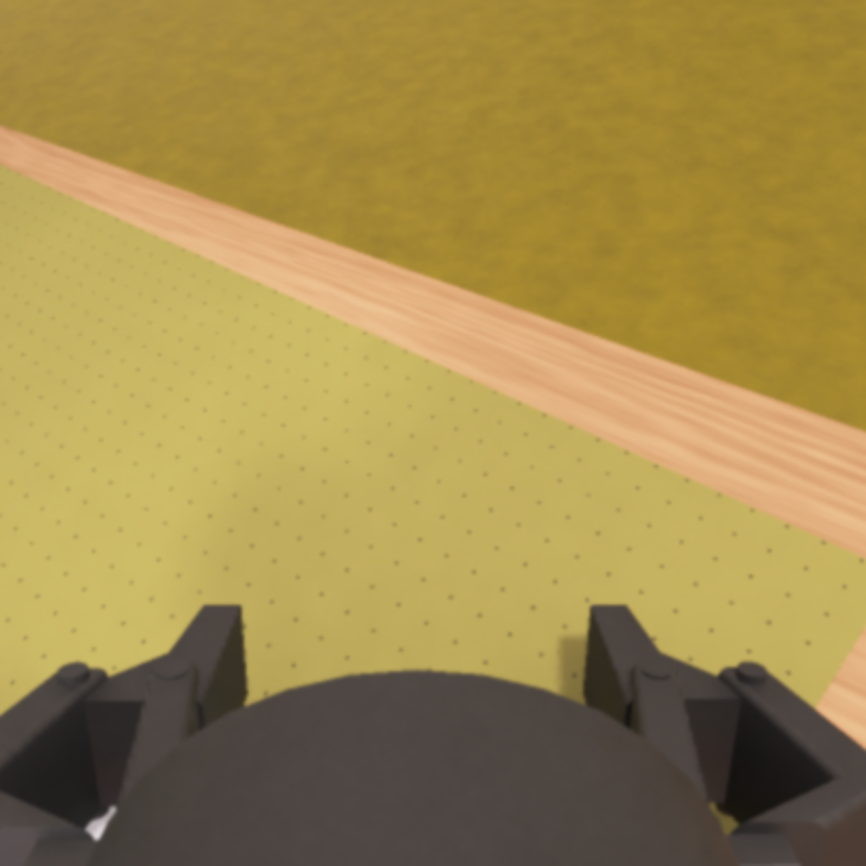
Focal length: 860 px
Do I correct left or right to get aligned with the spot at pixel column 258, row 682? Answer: Pretty sure it's left.
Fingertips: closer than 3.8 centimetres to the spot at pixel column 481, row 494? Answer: no
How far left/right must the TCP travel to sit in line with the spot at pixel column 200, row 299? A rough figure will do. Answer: Best guess: 7 centimetres to the left.
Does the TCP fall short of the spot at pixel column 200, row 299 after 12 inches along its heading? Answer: no
